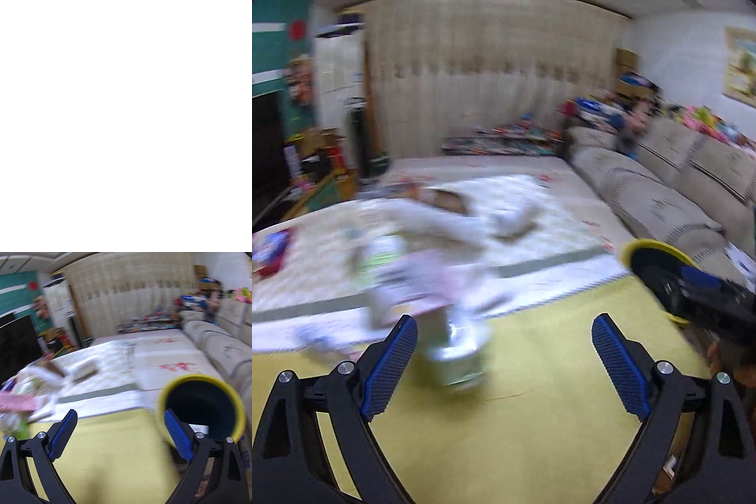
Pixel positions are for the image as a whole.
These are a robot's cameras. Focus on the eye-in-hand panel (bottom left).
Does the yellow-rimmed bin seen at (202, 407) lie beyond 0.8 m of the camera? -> No.
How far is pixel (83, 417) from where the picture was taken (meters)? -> That's 0.21 m.
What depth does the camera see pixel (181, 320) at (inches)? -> I'd say 74 in.
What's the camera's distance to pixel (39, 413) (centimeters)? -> Depth: 22 cm.
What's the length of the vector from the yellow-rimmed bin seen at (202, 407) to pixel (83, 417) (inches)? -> About 14 in.
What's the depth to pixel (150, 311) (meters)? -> About 2.41 m.
